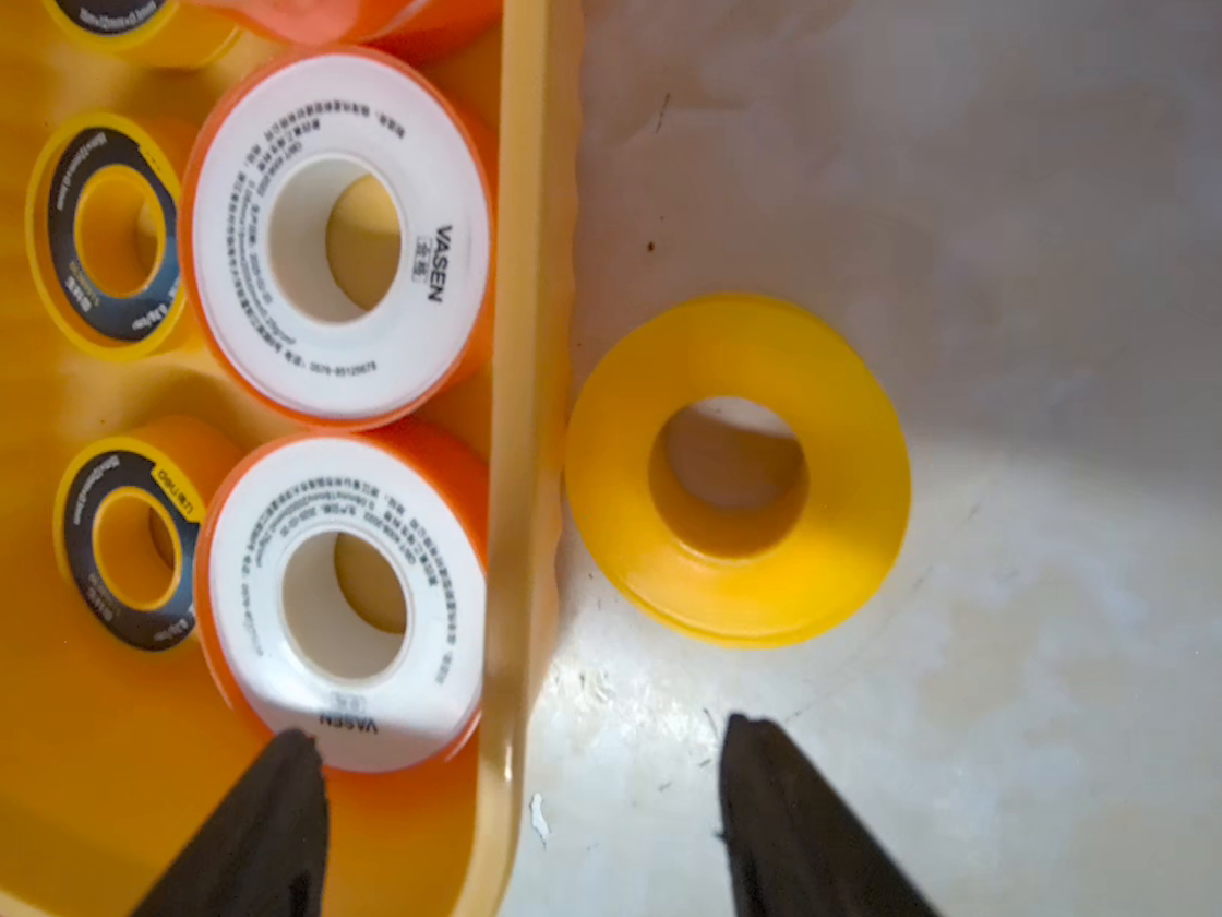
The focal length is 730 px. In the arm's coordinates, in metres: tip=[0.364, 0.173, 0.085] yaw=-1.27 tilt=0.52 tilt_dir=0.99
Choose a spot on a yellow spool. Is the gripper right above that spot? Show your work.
Yellow spool: pixel (763, 578)
Spot straight below the gripper: (641, 574)
Offset right in the image: about 0.027 m
Offset up in the image: about 0.012 m
Image right, in the arm's axes = (cos(yaw), sin(yaw)) = (cos(-1.27), sin(-1.27)) = (0.296, -0.955)
Image up, in the arm's axes = (-sin(yaw), cos(yaw)) = (0.955, 0.296)
Move = offset right * image right + offset up * image up = 0.027 * (0.296, -0.955) + 0.012 * (0.955, 0.296) = (0.019, -0.022) m
Target = tip + move = (0.364, 0.173) + (0.019, -0.022) = (0.383, 0.151) m
Distance to move = sqrt(0.019^2 + (-0.022)^2) = 0.029 m
Lined up (within 0.02 m)? 0.029 >= 0.02, so no
